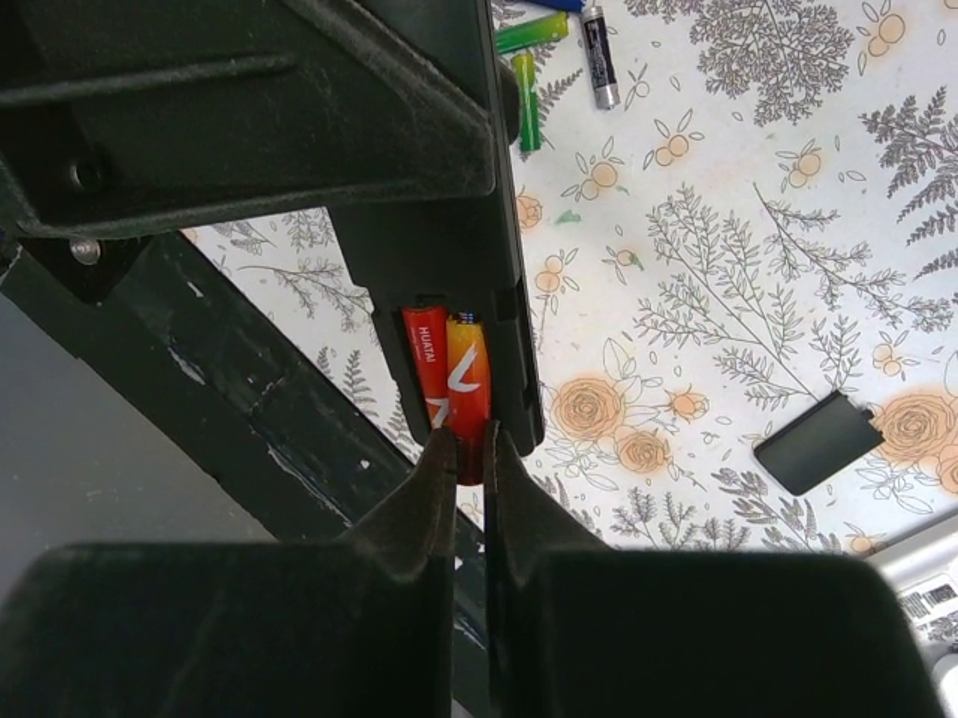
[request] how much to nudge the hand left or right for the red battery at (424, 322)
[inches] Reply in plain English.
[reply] Best guess: 0.4 inches left.
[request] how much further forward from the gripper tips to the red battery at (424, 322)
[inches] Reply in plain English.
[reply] Roughly 0.4 inches ahead of the tips.
